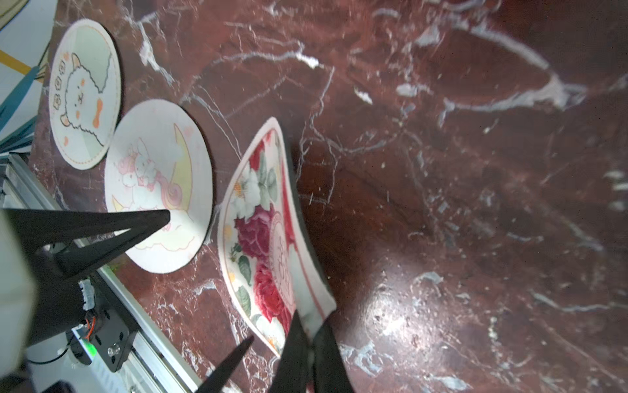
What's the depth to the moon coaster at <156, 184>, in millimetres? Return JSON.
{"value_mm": 241}

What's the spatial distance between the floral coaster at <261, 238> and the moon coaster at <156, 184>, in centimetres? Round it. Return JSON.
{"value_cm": 15}

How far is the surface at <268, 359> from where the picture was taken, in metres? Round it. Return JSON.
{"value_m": 0.19}

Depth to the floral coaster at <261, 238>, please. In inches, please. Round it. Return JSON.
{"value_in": 7}

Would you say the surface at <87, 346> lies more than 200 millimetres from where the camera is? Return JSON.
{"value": true}

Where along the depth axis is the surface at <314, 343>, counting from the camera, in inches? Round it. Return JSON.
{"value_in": 3}

